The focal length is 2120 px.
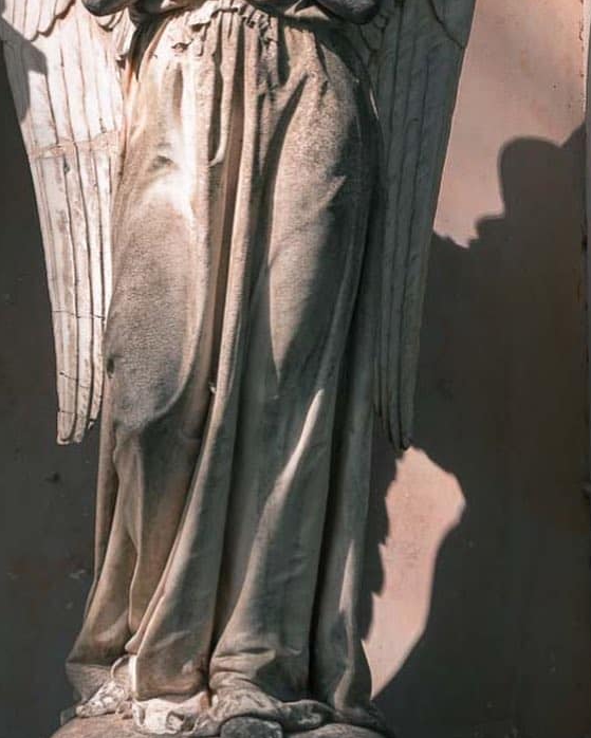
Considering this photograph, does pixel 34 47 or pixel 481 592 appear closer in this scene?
pixel 34 47

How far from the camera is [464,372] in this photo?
7.24 m

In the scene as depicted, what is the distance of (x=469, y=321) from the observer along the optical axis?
7.26 m

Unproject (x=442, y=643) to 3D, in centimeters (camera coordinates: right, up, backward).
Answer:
(49, -92, -721)

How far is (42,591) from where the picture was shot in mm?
7131

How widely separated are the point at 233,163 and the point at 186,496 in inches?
34.0

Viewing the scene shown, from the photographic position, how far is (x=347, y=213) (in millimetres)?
5463

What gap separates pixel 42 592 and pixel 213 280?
2091 mm

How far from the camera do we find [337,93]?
5.48 metres

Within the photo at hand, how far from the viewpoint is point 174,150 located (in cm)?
545

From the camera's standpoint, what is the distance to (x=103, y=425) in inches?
219

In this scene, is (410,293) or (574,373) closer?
(410,293)

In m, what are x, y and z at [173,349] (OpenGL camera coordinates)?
(-0.31, 0.05, -5.34)

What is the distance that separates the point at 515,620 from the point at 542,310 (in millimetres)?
1052

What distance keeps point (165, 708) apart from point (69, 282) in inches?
52.4

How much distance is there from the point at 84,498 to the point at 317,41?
2223 millimetres

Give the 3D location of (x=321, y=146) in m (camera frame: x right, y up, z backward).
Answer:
(0.07, 0.57, -5.43)

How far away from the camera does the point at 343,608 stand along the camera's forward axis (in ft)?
18.2

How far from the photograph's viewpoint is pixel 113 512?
224 inches

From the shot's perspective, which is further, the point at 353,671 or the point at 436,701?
the point at 436,701

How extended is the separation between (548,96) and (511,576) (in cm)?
164
